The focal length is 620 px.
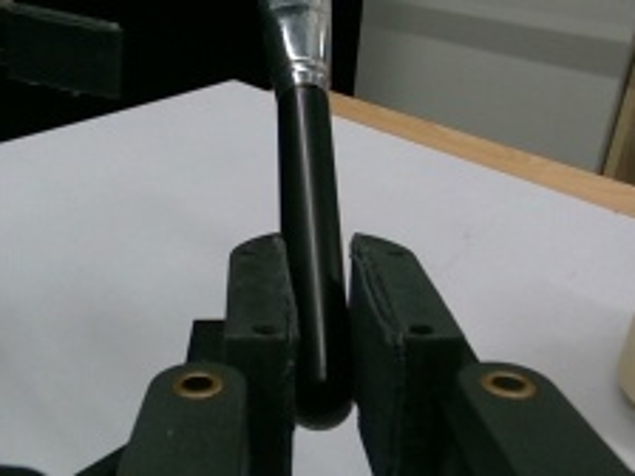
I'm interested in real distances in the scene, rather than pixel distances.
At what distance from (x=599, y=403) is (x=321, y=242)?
0.731 ft

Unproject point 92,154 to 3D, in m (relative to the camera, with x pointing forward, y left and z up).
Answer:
(0.489, 0.184, 0.068)

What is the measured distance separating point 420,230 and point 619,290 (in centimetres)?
11.5

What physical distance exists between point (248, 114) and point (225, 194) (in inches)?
6.56

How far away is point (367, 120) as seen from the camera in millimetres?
620

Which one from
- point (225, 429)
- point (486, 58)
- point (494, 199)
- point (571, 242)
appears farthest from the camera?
point (486, 58)

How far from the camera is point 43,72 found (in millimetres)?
204

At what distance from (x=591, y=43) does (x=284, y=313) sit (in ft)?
4.976

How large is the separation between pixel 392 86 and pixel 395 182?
1422 mm

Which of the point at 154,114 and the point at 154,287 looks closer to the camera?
the point at 154,287

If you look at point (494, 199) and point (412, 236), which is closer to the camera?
point (412, 236)

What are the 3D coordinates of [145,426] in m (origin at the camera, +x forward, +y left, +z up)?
(0.060, 0.017, -0.019)

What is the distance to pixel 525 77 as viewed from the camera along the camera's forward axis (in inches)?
60.08

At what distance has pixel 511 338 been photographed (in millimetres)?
306

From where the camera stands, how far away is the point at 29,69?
204mm

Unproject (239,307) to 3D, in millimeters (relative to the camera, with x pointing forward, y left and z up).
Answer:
(78, 10, -9)

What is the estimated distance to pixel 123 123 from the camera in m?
0.553

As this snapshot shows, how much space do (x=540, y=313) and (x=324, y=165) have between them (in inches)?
9.98

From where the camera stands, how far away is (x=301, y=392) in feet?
0.284

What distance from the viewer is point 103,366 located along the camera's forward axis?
10.94 inches

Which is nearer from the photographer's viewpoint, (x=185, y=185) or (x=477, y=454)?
(x=477, y=454)

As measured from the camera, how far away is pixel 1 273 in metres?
0.340

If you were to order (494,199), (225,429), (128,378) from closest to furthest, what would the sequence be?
(225,429) < (128,378) < (494,199)
